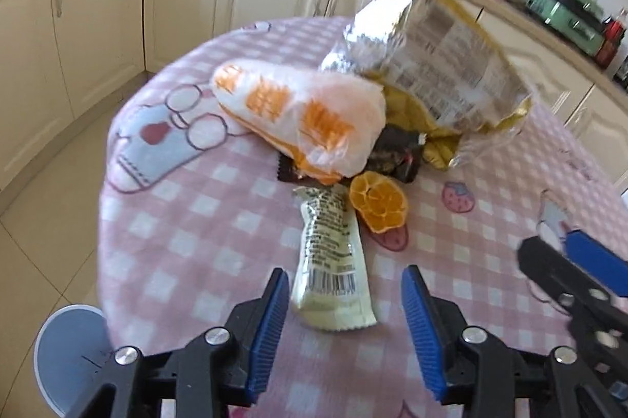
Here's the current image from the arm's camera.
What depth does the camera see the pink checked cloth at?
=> 134 mm.
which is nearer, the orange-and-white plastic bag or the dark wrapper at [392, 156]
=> The orange-and-white plastic bag.
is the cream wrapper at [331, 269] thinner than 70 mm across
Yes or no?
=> Yes.
